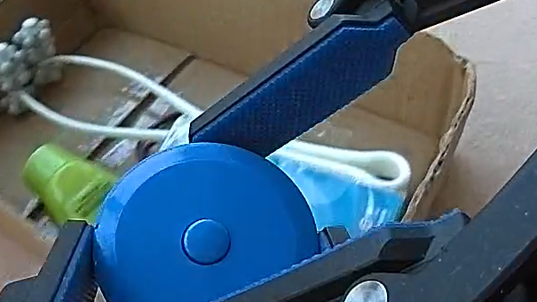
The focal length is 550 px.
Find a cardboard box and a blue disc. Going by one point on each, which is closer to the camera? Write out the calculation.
Cardboard box: at (190, 27), depth ≈ 33.6 cm
Blue disc: at (200, 223), depth ≈ 10.5 cm
Depths: 10.5 < 33.6
Closer to the camera: blue disc
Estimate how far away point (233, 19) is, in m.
0.312
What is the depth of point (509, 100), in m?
0.284
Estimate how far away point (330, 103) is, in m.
0.116
